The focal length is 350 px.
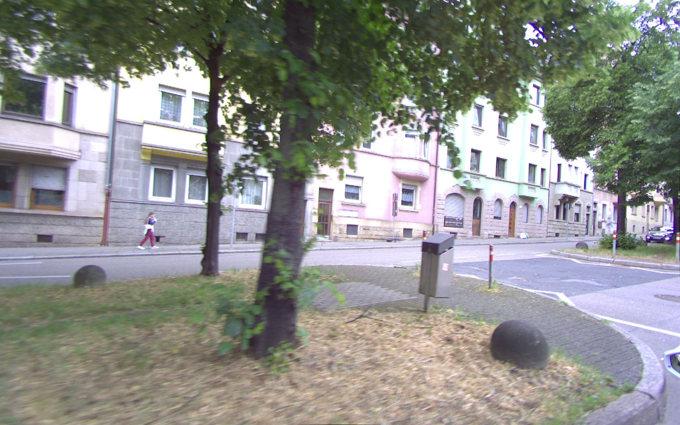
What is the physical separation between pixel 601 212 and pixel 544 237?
17.6 m

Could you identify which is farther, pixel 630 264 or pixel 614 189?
pixel 614 189

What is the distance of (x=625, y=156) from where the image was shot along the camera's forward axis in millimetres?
14643

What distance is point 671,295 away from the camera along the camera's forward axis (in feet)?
22.6

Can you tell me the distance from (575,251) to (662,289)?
6.86m

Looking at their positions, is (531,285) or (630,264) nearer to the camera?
(531,285)

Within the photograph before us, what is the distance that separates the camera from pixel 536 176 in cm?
3149

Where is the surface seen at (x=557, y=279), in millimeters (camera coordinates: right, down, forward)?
(5075, 1457, 8228)

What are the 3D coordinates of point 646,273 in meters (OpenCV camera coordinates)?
(8.16, 1.52, 9.37)

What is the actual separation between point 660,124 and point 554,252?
639 cm

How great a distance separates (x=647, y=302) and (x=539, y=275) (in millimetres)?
2657

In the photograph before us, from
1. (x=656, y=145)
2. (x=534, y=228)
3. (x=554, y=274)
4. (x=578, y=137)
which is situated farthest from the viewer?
(x=534, y=228)

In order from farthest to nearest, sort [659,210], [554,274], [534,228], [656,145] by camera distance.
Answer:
[659,210]
[534,228]
[656,145]
[554,274]

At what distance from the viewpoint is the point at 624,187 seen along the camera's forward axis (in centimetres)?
1543

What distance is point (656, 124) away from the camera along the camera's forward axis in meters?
13.8

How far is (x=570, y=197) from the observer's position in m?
33.5

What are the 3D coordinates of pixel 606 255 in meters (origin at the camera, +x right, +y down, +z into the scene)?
(9.40, 1.40, 12.44)

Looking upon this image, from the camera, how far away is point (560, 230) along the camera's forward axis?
109 feet

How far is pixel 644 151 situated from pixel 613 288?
9471 mm

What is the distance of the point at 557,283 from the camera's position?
25.1ft

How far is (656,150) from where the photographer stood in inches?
526

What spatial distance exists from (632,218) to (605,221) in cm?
912

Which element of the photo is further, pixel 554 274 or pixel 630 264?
pixel 630 264
